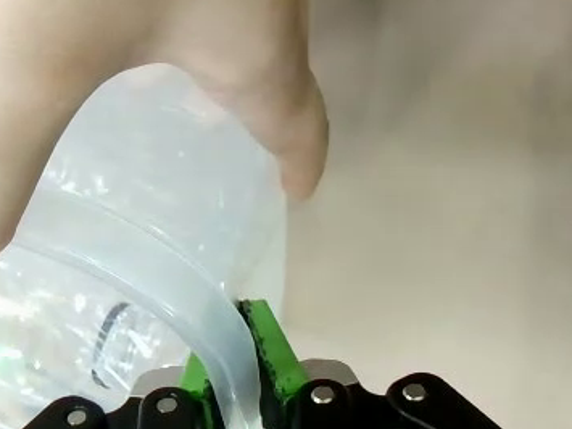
Subtracting the depth of the point at (472, 231) from that of the point at (337, 336) gives 71 mm.
Of the point at (211, 55) and the point at (400, 254), nearest the camera position is the point at (211, 55).
The estimated depth of the point at (368, 274) from the camera is 313 mm.
Between the point at (463, 113) and the point at (508, 244), the distance is 70 mm.
distance from the point at (368, 274) to the point at (472, 231) is roughly 64 mm
In the real scene, the point at (337, 336) and the point at (211, 55) are separated by 253 mm, point to point.
The estimated depth of the point at (508, 244) from the camera is 271 mm.
